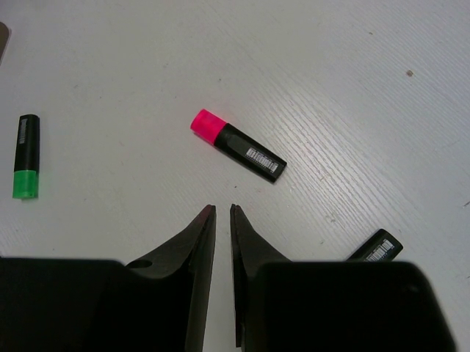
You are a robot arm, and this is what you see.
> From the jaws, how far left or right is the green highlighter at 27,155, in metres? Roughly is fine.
Best guess: 0.25 metres left.
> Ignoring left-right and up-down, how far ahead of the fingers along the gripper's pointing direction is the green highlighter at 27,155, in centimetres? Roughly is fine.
About 16 centimetres.
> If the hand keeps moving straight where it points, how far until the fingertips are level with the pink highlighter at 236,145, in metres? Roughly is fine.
That'd be 0.12 metres.
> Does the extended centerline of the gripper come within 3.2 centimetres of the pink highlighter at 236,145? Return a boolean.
False
